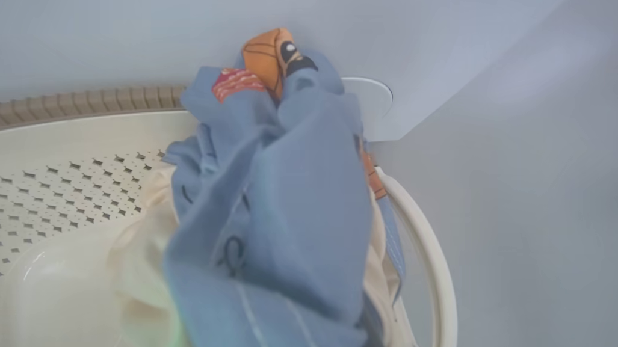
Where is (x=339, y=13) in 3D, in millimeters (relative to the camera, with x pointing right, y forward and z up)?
(15, 152, 81)

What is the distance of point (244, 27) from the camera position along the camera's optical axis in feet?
0.480

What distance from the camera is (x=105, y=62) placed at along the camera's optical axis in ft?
0.473

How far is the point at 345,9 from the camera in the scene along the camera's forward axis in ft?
0.496

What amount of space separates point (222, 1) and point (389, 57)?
115 millimetres

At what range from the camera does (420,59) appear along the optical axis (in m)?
0.211

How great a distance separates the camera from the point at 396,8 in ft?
0.518

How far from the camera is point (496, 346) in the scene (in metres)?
0.306

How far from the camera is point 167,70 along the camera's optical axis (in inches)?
6.31

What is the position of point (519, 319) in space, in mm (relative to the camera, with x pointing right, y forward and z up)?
(242, 325, -168)

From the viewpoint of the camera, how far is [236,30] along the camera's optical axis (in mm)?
147

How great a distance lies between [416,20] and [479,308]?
0.305 m

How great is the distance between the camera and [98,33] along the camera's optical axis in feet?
0.423

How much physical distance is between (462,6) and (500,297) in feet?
1.036

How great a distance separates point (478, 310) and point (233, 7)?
0.363 m

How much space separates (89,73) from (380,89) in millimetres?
191

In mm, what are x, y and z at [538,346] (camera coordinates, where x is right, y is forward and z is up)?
(264, 320, -199)

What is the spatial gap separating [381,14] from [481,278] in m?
0.310
